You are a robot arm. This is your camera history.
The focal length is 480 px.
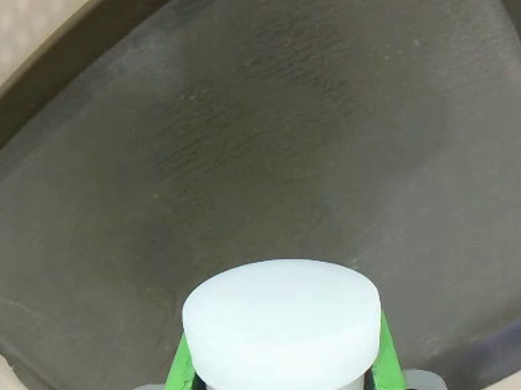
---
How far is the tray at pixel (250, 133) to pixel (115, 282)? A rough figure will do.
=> That's roughly 12 cm.
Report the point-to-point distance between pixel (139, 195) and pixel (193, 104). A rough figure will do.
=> They're about 5 cm apart.
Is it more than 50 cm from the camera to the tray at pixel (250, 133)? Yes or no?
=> no
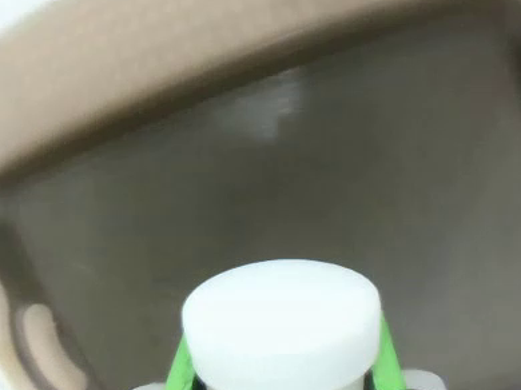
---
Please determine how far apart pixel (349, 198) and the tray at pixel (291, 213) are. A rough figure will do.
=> It's about 4 cm.
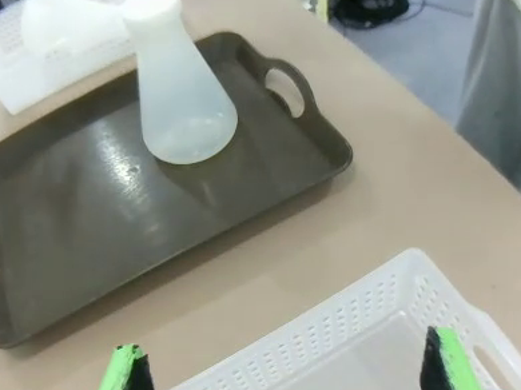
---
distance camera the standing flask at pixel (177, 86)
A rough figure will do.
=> The standing flask at pixel (177, 86) sits about 44 cm away.
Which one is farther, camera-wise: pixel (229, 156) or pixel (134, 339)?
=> Pixel (229, 156), it's more distant.
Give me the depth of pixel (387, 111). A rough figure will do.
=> 51 cm or so.
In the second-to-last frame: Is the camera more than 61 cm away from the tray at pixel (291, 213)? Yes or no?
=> no
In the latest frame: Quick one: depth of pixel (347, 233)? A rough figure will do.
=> It's 43 cm away.
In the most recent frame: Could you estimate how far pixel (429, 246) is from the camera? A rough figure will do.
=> Its depth is about 41 cm.
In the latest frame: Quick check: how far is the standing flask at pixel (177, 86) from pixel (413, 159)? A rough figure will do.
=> That's roughly 24 cm.
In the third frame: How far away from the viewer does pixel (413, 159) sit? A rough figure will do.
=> Roughly 47 cm from the viewpoint.
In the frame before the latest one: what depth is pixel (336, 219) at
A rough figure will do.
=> It's 30 cm away.
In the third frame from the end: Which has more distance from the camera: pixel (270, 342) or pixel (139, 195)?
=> The more distant is pixel (139, 195).
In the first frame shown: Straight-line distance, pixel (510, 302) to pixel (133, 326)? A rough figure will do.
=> They're about 23 cm apart.
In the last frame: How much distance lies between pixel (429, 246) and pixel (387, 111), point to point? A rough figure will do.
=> Roughly 17 cm in a straight line.
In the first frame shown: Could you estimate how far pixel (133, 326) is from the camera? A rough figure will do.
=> I'd estimate 27 cm.
